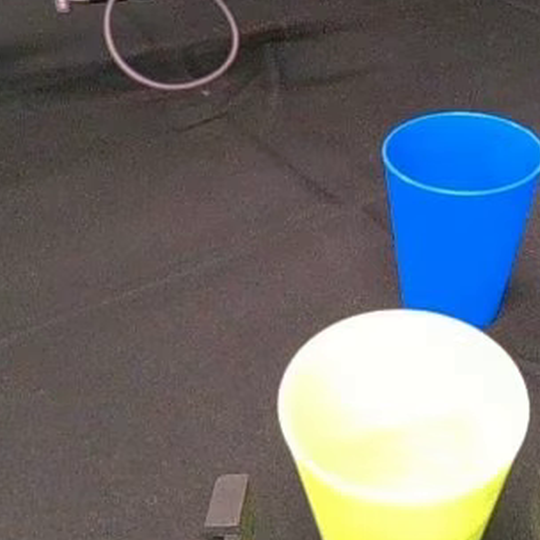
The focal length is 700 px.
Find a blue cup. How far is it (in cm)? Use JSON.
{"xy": [466, 171], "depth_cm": 31.2}
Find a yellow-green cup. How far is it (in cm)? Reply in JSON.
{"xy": [402, 404], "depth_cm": 20.9}
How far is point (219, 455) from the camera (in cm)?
26.7
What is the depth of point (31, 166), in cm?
43.8
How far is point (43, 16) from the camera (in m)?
0.644
